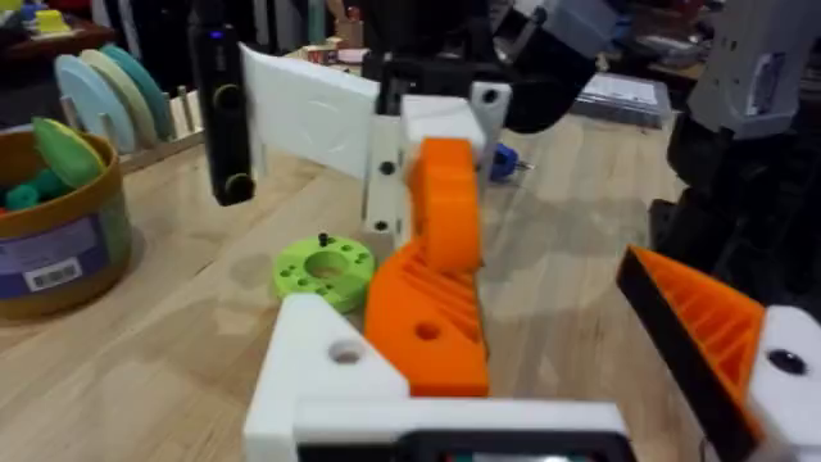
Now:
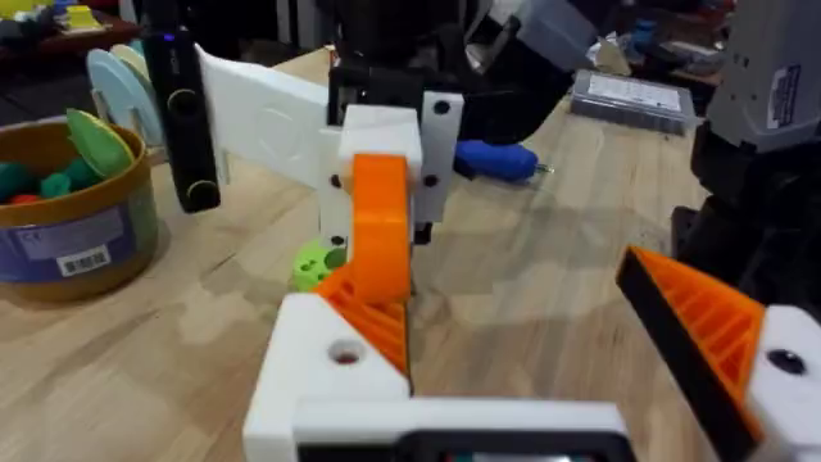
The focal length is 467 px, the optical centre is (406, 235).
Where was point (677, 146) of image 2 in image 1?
[654, 140]
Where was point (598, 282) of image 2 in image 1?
[579, 277]
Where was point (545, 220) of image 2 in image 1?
[525, 217]
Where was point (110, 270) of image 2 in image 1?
[83, 282]
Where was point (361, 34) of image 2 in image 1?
moved
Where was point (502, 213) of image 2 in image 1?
[484, 211]
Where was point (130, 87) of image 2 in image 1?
[100, 94]
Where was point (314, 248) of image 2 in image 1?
[295, 252]
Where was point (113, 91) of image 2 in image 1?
[83, 98]
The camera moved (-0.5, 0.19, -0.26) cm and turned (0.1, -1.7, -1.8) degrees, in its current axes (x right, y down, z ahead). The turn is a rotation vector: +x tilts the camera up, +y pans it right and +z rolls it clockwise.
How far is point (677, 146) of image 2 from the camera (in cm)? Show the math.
In image 1: (654, 140)
Lens distortion: small
With the camera's turn undone = (654, 140) rotated by (-0.1, 1.7, 1.8) degrees = (675, 147)
Parallax in x = 675 - 677 = -2 px, too small to triangulate
Estimated depth ≈ 71.7 cm
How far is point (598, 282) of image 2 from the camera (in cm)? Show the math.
In image 1: (579, 277)
Lens distortion: small
With the camera's turn undone = (579, 277) rotated by (-0.1, 1.7, 1.8) degrees = (594, 284)
Parallax in x = 594 - 598 = -4 px, too small to triangulate
Estimated depth ≈ 44.3 cm
